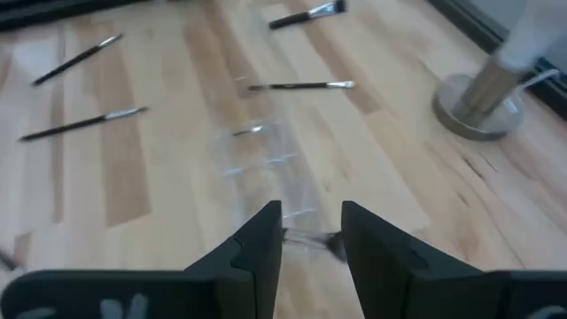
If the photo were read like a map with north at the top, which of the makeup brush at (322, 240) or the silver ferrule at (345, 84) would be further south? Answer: the makeup brush
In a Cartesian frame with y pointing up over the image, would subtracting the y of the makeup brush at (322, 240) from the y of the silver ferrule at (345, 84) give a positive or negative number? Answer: positive
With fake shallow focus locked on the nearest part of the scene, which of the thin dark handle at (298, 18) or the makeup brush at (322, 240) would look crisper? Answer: the makeup brush
